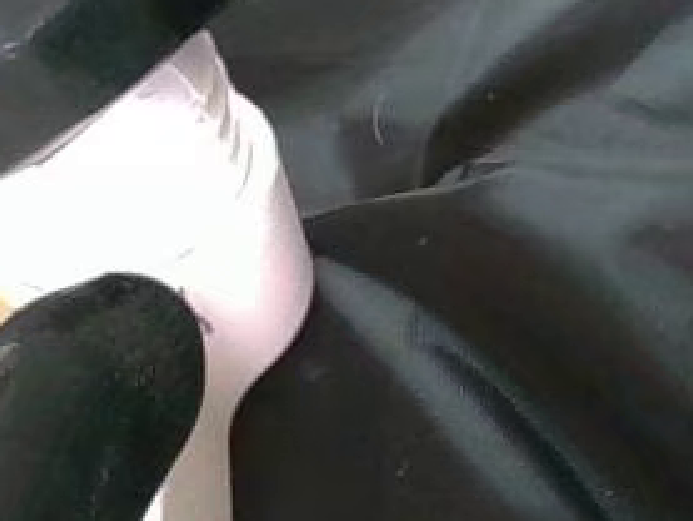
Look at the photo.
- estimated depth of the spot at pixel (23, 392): 2.8 inches
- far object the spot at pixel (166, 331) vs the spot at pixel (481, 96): the spot at pixel (481, 96)
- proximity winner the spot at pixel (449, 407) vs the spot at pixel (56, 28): the spot at pixel (56, 28)
